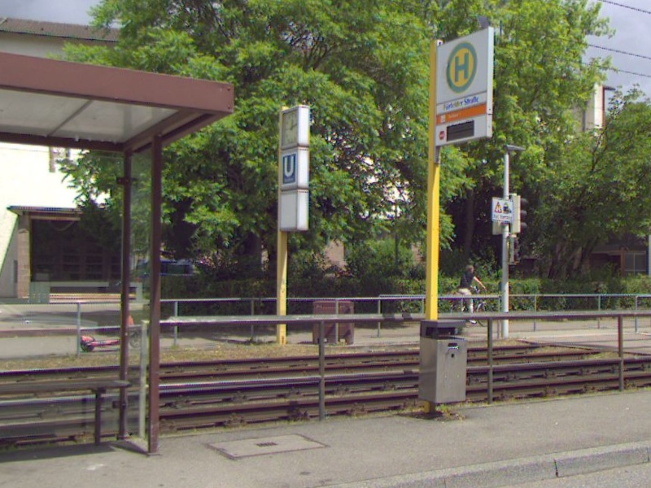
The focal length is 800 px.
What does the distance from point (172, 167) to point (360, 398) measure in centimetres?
906

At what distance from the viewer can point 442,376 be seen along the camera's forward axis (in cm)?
712

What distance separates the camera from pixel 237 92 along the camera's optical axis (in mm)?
17889

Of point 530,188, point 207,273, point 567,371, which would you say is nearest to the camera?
point 567,371

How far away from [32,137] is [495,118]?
19.3 meters

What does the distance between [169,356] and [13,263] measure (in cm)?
3050

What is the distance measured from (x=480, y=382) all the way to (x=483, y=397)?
2.03 metres

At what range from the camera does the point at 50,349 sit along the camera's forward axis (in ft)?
44.3

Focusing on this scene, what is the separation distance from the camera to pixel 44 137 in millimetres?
6115

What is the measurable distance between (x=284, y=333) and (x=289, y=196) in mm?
2825

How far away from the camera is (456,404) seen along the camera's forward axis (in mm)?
7596

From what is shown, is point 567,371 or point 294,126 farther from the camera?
point 294,126

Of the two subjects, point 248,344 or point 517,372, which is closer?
point 517,372

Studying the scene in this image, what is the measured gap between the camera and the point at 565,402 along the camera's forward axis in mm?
7669

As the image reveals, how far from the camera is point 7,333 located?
1605 cm

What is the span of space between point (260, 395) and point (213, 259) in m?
12.2

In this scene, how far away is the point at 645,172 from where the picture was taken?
93.5 ft

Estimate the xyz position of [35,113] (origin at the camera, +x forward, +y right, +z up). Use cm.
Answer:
(547, -196, 85)

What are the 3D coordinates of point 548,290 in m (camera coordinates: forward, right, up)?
(25.03, 7.00, -1.42)

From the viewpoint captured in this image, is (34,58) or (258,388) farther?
(258,388)

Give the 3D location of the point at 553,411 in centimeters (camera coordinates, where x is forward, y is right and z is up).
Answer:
(723, 208, -146)

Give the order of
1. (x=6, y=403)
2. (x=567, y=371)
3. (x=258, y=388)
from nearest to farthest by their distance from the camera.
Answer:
(x=6, y=403)
(x=258, y=388)
(x=567, y=371)

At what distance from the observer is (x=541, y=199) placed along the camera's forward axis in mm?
29256
